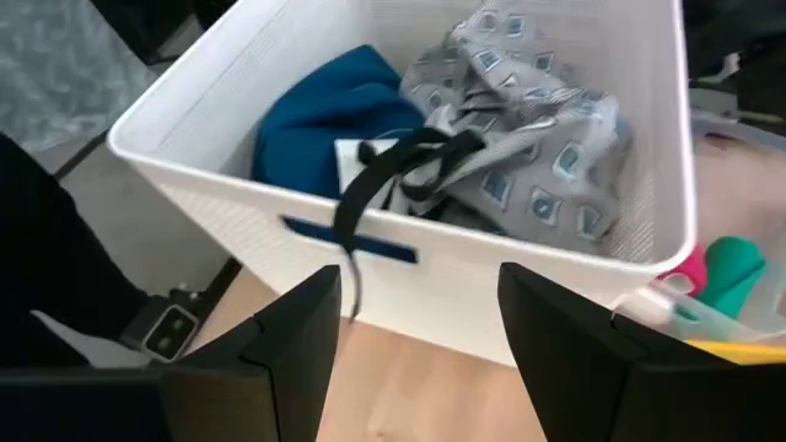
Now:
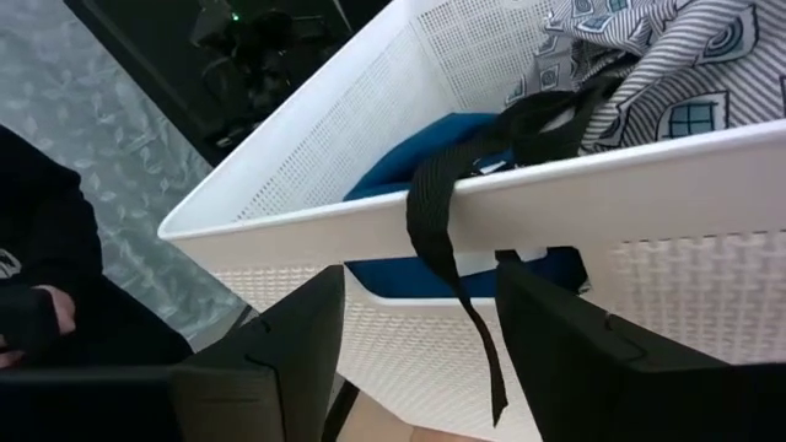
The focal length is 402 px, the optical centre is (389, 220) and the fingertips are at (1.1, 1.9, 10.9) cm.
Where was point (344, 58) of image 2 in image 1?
out of view
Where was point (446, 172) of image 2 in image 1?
[360, 202]
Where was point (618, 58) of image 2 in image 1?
[486, 106]
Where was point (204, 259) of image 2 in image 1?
[152, 175]
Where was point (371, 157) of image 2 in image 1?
[290, 76]
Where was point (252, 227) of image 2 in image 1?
[211, 180]
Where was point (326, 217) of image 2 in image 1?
[278, 197]
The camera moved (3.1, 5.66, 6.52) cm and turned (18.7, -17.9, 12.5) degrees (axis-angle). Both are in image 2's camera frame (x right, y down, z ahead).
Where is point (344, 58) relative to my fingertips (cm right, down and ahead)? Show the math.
Same point in image 1: out of view, so can't triangulate
Depth by eye ≈ 32.4 cm
Right of the camera ≈ -3.7 cm
Down from the camera ≈ -13.2 cm
From the fingertips = (right, down, depth) − fingertips = (-3.7, -13.2, 32.4) − (1.1, 1.9, 10.9) = (-4.8, -15.1, 21.5) cm
Is that point where the fingertips would close? no
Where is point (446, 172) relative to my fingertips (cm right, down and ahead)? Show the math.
Same point in image 1: (360, 202)
Lens distortion: small
With the camera's turn undone = (360, 202) rotated by (-18.7, 17.9, -12.5) degrees = (501, 330)
Shift in y = 330 − 172 = 158 px
Pixels from centre = 330 − 220 = 110 px
Depth = (focal length × move down − pixels from centre × move ahead) ÷ shift = (402 × 5.66 − 110 × 6.52) ÷ 158 = (2275.32 − 717.2) ÷ 158 = 1558.12 ÷ 158 = 9.9 cm
Right of the camera = (x − centre x) × depth ÷ focal length = (446 − 389) × 9.9 ÷ 402 = 1.4 cm
Down from the camera = (y − centre y) × depth ÷ focal length = (172 − 220) × 9.9 ÷ 402 = -1.2 cm
From the fingertips = (right, down, depth) − fingertips = (1.4, -1.2, 9.9) − (1.1, 1.9, 10.9) = (0.3, -3.1, -1.0) cm
Is that point where the fingertips would close? no
